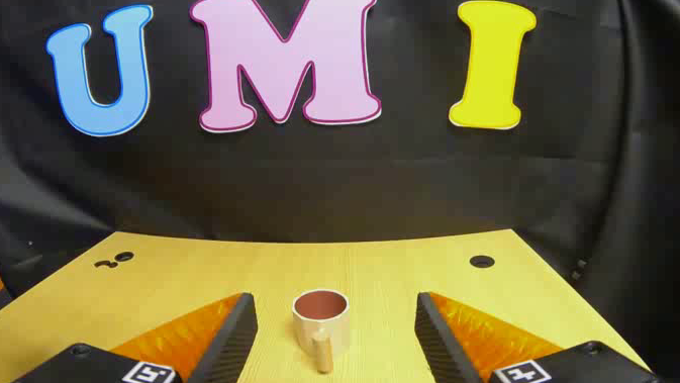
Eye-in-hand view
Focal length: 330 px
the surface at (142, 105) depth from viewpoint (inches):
22.9
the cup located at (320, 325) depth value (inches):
15.1
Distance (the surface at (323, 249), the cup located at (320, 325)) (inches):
15.0
